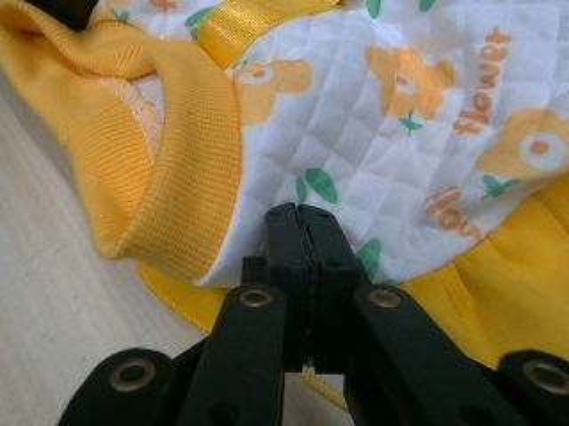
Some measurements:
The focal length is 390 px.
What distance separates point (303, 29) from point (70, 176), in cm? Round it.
Approx. 9 centimetres

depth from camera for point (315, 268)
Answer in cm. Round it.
Approx. 7 centimetres

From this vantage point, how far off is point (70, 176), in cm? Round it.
Approx. 13 centimetres

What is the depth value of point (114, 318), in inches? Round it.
Approx. 4 inches

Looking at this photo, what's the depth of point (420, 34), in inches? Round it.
Approx. 4 inches

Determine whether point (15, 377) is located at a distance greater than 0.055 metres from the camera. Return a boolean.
True

